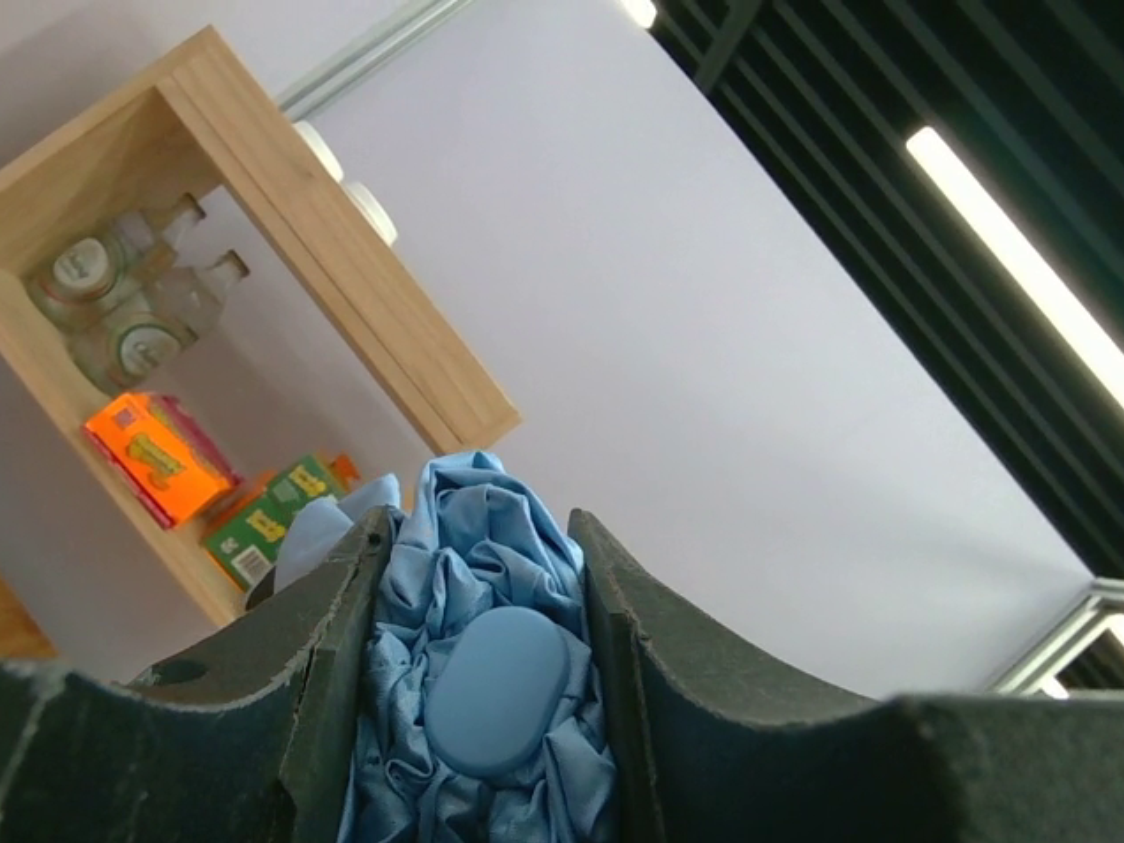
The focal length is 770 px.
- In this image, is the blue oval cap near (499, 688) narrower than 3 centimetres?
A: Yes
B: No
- A
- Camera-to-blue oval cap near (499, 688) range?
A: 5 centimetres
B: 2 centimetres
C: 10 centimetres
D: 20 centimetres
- C
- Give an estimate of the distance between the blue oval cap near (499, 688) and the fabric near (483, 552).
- 2 centimetres
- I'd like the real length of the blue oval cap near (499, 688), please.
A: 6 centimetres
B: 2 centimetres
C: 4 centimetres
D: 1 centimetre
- B
